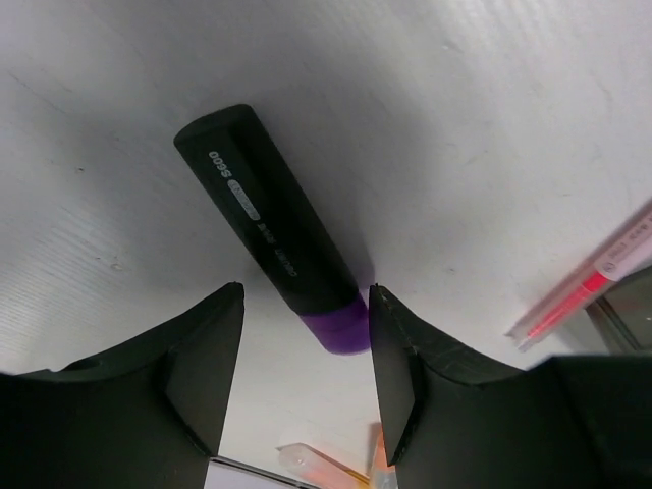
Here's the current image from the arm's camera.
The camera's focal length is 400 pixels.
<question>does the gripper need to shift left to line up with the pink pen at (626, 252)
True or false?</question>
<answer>false</answer>
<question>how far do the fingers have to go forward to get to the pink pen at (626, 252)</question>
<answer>~6 mm</answer>
